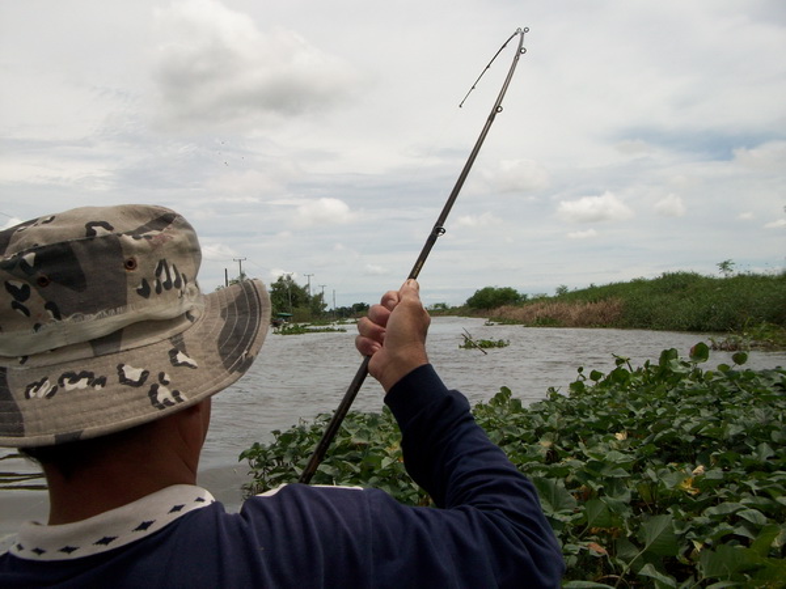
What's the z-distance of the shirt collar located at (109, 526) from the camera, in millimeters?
864mm

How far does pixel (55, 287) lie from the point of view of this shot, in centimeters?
92.9cm

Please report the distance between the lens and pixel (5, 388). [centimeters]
93.1cm

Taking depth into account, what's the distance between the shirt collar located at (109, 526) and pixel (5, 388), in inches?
6.3in

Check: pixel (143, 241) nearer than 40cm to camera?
No

